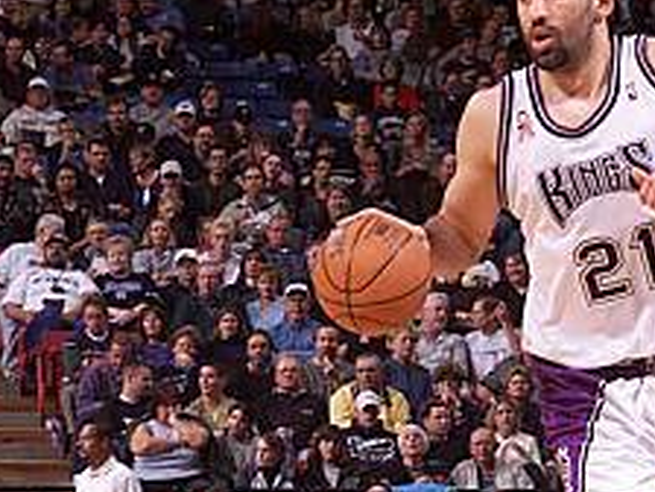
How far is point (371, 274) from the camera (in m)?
7.95
